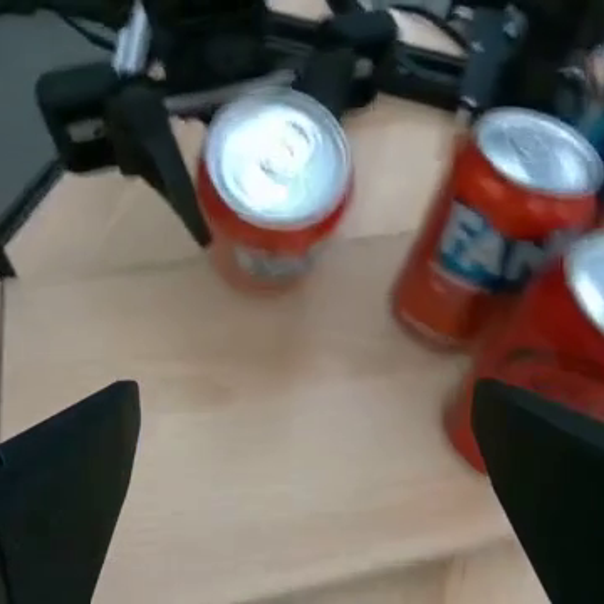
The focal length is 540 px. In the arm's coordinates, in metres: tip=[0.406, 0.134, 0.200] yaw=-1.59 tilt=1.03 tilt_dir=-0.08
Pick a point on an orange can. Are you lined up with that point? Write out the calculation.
Orange can: at (512, 208)
Where the gripper would land, going straight down: (252, 580)
Error right in the picture ≈ 0.103 m
Error up in the picture ≈ 0.123 m
Picture right, in the arm's axes = (cos(yaw), sin(yaw)) = (cos(-1.59), sin(-1.59)) = (-0.019, -1.000)
Picture up, in the arm's axes = (-sin(yaw), cos(yaw)) = (1.000, -0.019)
Move = error right × picture right + error up × picture up = 0.103 × (-0.019, -1.000) + 0.123 × (1.000, -0.019) = (0.121, -0.105) m
New position = tip + move = (0.406, 0.134) + (0.121, -0.105) = (0.527, 0.029) m
Distance to move = √(0.121² + (-0.105)²) = 0.160 m
Lined up (within 0.02 m)? 0.160 ≥ 0.02, so no
